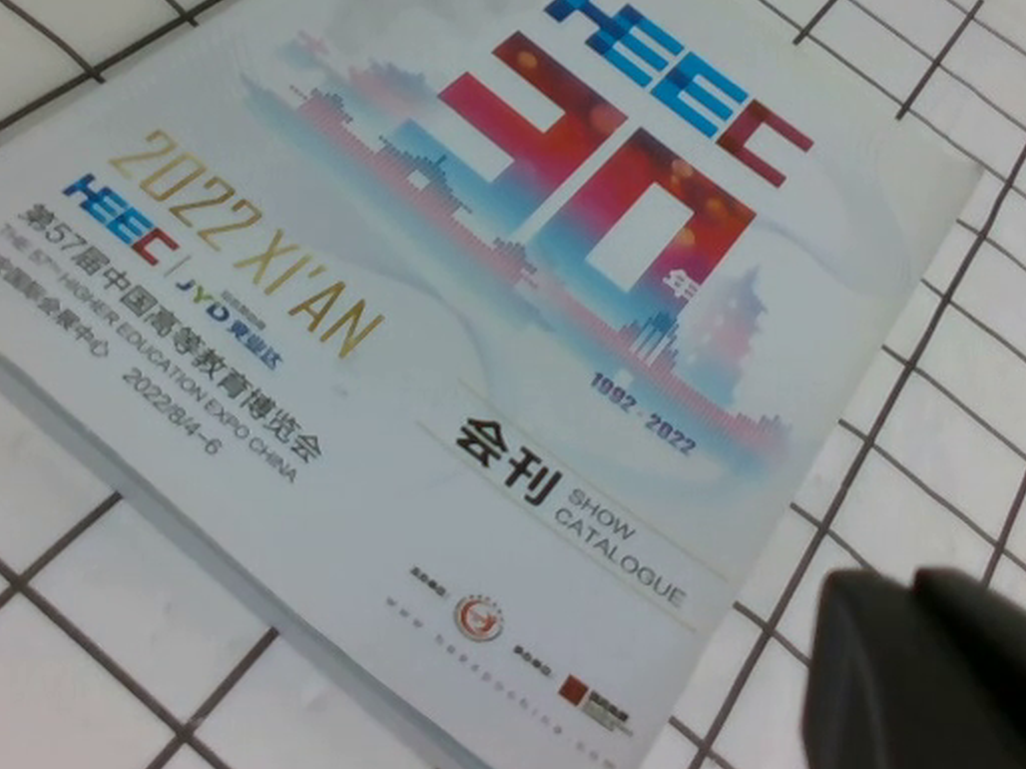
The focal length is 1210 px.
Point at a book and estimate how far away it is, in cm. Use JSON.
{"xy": [468, 286], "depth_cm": 33.1}
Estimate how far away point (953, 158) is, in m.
0.456
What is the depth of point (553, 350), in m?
0.329
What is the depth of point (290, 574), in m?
0.272
